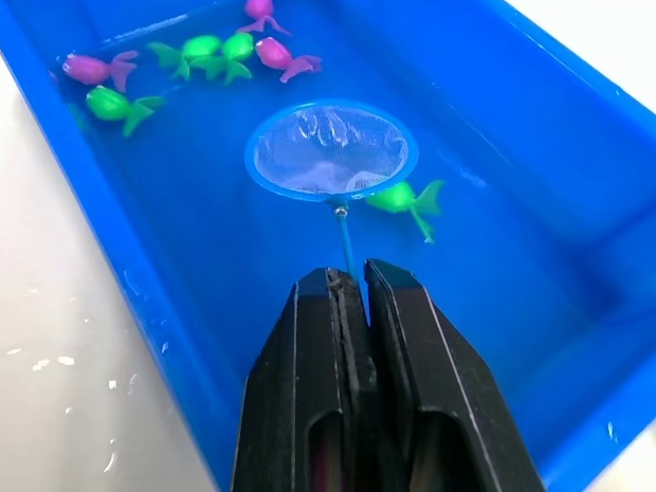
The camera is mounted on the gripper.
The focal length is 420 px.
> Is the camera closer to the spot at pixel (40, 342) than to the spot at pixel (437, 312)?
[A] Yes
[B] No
B
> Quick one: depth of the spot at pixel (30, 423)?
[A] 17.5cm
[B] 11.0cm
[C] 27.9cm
A
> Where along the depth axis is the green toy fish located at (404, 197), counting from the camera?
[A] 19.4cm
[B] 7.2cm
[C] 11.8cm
A
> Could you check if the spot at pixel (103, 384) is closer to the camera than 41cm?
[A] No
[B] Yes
B
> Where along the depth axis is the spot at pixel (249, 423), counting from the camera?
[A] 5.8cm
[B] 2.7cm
A
